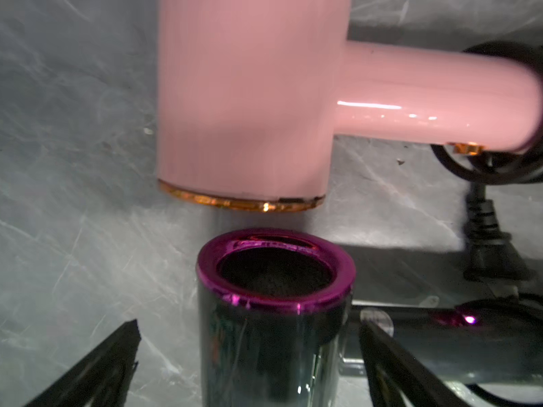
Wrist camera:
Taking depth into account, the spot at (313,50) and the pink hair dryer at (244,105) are 3 centimetres apart.
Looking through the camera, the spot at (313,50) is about 8 centimetres away.
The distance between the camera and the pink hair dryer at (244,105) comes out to 8 centimetres.
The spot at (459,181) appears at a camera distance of 14 centimetres.
